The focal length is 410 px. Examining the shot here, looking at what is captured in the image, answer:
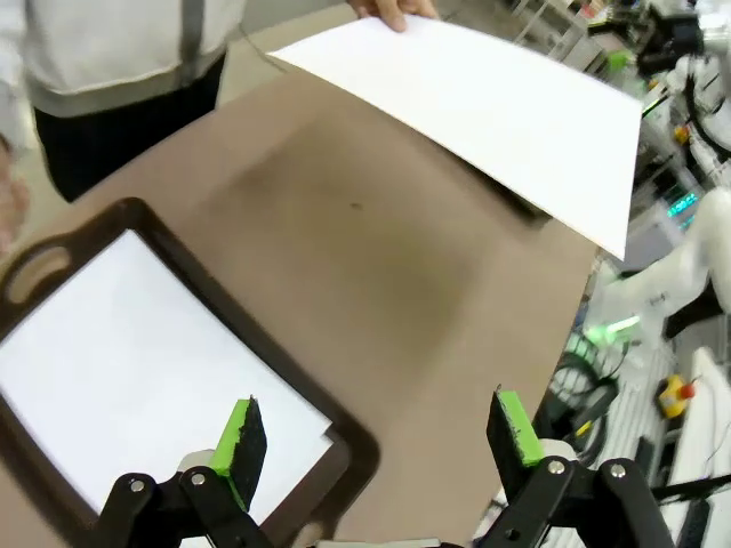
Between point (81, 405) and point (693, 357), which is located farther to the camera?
point (693, 357)

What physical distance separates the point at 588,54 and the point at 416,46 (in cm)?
375.9

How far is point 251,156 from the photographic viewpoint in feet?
1.641

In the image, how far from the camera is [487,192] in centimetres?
63.1

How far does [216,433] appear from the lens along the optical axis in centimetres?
35.1

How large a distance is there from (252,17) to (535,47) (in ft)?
8.188

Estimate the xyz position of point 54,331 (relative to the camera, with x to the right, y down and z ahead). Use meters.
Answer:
(-0.307, 0.054, 0.326)

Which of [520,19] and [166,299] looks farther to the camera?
[520,19]

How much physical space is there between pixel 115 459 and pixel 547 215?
2.239 feet

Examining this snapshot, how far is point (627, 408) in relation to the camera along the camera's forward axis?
0.760 m

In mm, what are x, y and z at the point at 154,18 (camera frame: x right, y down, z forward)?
(-247, -305, 375)

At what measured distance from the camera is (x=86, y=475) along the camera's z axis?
0.933 ft

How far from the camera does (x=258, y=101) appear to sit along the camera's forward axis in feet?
1.789

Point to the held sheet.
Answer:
(491, 109)

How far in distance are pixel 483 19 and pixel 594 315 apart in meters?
3.245

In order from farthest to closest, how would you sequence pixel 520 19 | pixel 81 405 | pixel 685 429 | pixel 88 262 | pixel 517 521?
pixel 520 19 > pixel 685 429 > pixel 88 262 > pixel 81 405 > pixel 517 521

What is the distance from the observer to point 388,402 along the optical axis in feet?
1.414

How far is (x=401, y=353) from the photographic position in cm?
46.1
